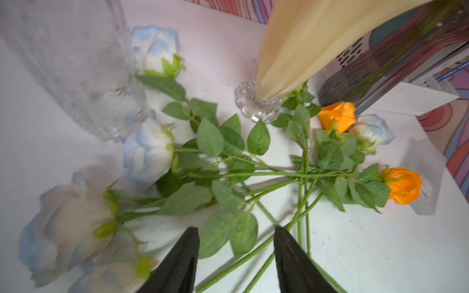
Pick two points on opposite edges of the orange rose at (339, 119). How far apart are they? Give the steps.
Actual size ~ 5.5 cm
Edge pixels: (334, 104), (343, 131)
Size in pixels = sqrt((343 - 334)**2 + (131 - 104)**2) = 28 px
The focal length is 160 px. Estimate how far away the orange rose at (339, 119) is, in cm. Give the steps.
Depth = focal length * actual size / size in pixels = 160 * 5.5 / 28 = 31.4 cm
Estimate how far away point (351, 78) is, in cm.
31.9
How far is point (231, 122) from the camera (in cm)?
23.8
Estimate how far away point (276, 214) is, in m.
0.24
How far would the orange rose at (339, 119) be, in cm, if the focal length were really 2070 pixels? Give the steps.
Depth = focal length * actual size / size in pixels = 2070 * 5.5 / 28 = 406.6 cm
